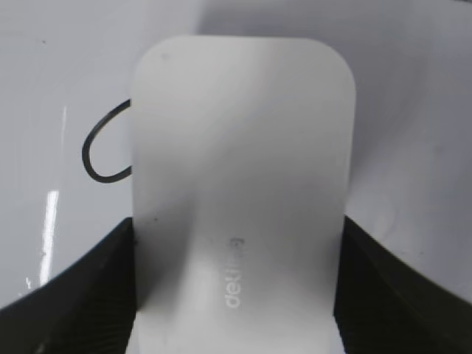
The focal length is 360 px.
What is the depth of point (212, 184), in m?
0.11
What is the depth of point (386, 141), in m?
0.15
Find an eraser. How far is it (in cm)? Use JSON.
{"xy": [240, 185], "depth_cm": 10.6}
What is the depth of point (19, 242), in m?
0.19
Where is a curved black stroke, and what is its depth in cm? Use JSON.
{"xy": [86, 152], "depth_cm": 17.5}
